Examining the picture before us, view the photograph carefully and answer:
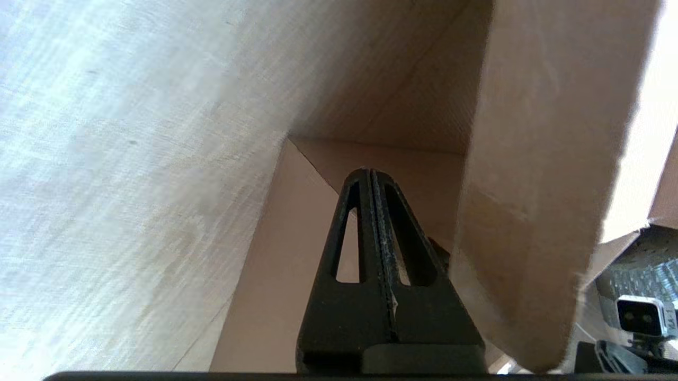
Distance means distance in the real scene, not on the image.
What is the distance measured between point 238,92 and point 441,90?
13.5 centimetres

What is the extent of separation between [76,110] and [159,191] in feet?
0.158

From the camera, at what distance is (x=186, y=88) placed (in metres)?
0.140

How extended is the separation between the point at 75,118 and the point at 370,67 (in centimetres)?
13.4

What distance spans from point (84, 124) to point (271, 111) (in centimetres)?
7.5

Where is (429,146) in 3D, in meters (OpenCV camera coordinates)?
(0.066, -0.036, 0.252)

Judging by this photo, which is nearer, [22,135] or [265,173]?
[22,135]

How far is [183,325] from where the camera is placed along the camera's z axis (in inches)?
8.89

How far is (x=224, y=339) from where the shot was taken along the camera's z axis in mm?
246

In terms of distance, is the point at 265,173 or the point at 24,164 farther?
the point at 265,173

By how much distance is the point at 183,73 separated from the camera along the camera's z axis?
136 millimetres

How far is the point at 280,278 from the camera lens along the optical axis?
0.178 m

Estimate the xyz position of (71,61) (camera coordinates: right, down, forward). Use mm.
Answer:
(-90, -45, 115)

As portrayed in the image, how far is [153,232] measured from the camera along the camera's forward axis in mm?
172

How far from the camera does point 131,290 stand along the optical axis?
18.5 centimetres

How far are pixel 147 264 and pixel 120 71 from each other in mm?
102

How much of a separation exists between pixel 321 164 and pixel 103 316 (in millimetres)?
146

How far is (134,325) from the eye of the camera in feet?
0.663

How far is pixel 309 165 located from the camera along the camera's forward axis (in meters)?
0.161

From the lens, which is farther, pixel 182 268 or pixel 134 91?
pixel 182 268

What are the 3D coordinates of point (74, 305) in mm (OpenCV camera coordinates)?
(-133, 55, 172)
